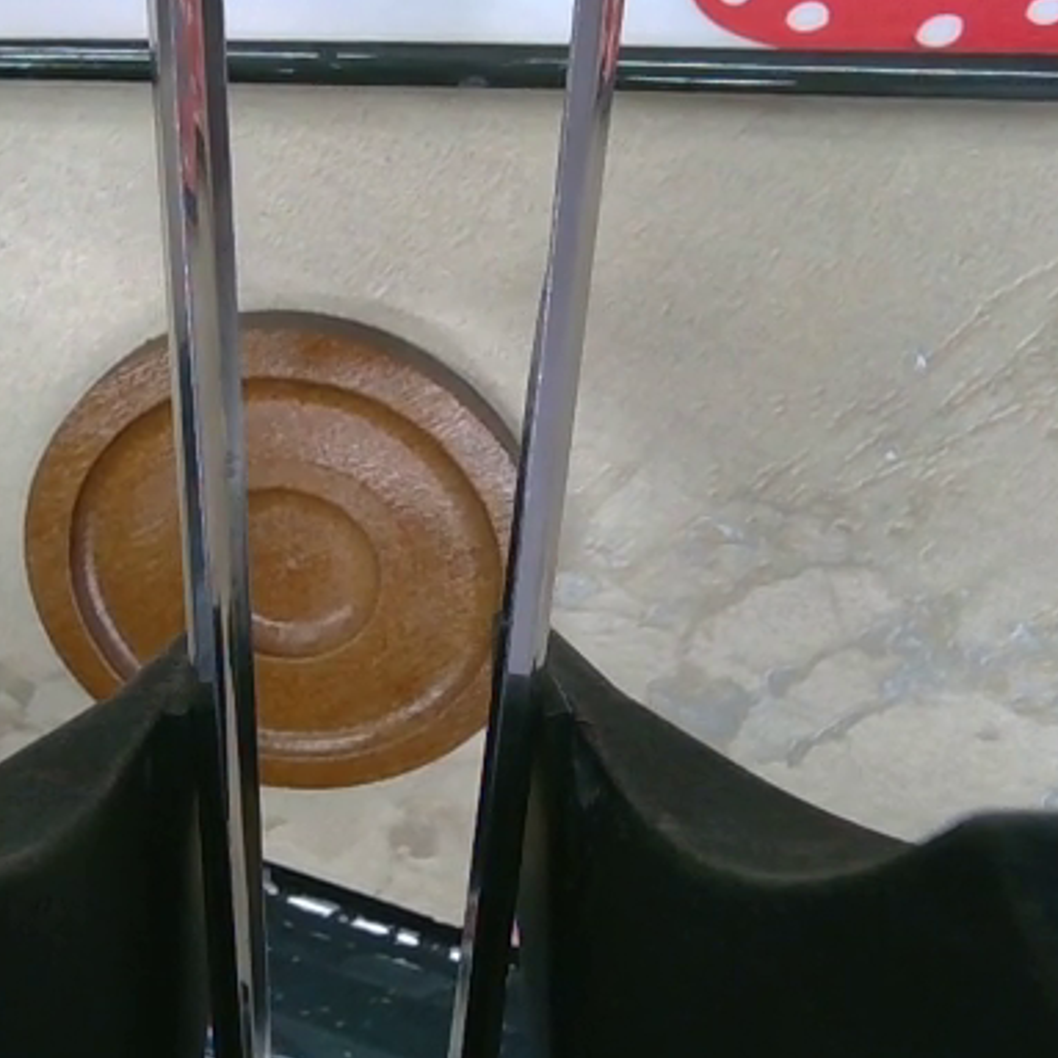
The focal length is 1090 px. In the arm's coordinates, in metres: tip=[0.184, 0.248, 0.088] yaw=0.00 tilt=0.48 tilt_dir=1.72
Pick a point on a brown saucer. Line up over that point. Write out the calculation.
Brown saucer: at (379, 459)
Going straight down, the gripper lands at: (400, 452)
Error right in the picture ~ -0.004 m
Error up in the picture ~ -0.002 m
Picture right, in the arm's axes = (cos(yaw), sin(yaw)) = (cos(0.00), sin(0.00)) = (1.000, 0.000)
Picture up, in the arm's axes = (-sin(yaw), cos(yaw)) = (0.000, 1.000)
Move = error right * picture right + error up * picture up = -0.004 * (1.000, 0.000) + (-0.002) * (0.000, 1.000) = (-0.004, -0.002) m
Target = tip + move = (0.184, 0.248) + (-0.004, -0.002) = (0.180, 0.246) m
Length of the move = sqrt((-0.004)**2 + (-0.002)**2) = 0.004 m
Lined up already (within 0.02 m)? 0.004 < 0.02, so yes
